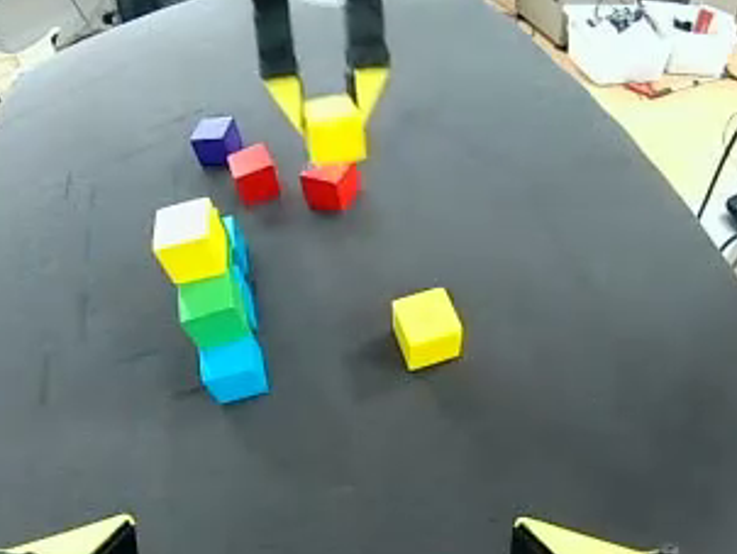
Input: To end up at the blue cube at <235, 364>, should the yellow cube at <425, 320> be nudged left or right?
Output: left
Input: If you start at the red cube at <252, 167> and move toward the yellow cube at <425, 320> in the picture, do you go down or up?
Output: down
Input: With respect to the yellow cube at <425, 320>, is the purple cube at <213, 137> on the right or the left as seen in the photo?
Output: left
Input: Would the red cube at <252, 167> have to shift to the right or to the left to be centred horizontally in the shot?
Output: right
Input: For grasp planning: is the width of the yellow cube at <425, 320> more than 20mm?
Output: yes
